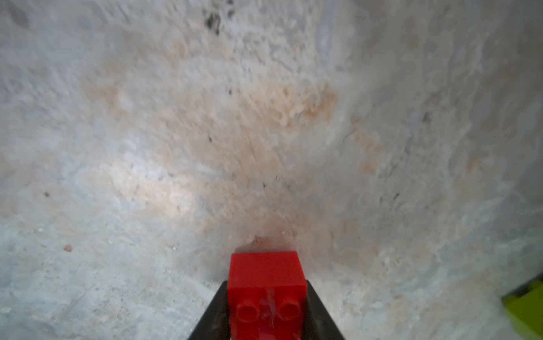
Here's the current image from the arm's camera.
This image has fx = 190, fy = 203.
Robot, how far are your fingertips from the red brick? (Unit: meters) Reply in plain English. About 0.021 m straight-line.
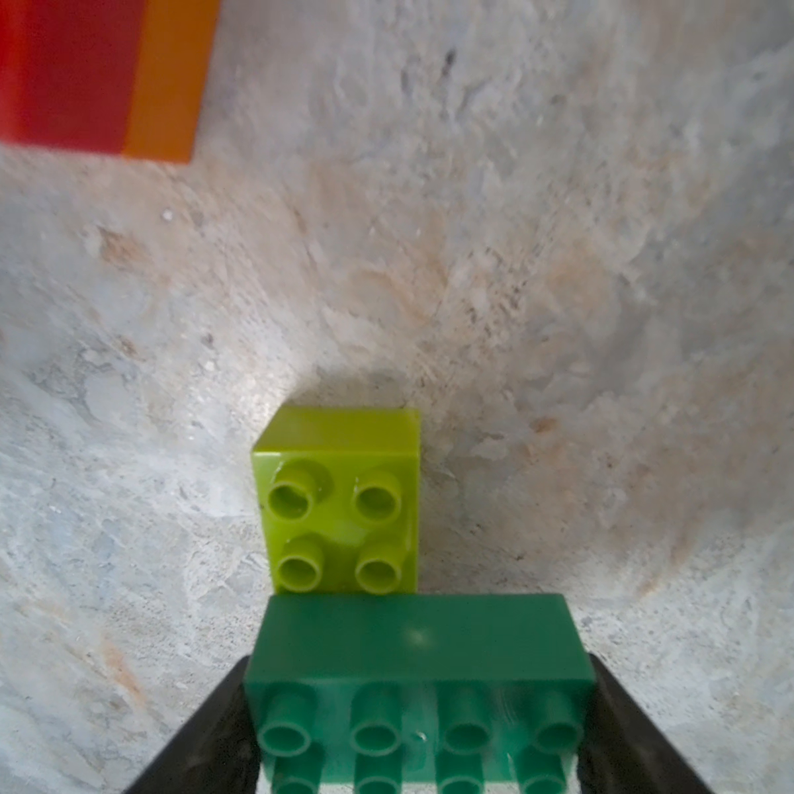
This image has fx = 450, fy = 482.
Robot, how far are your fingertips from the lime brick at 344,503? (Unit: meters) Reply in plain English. About 0.040 m straight-line.
